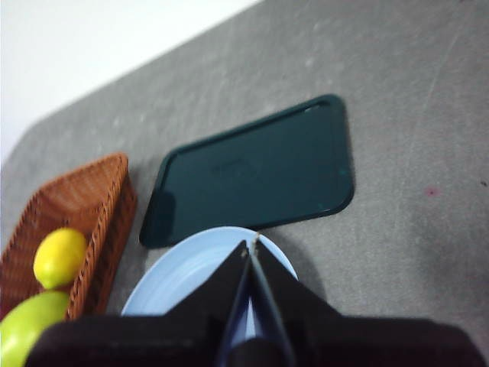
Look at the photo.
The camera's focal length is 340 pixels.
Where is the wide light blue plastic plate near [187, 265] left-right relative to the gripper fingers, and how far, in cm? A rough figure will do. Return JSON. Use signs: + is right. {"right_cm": -6}
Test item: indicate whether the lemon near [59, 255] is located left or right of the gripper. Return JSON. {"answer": "left"}
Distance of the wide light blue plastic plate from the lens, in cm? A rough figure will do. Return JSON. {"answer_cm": 35}
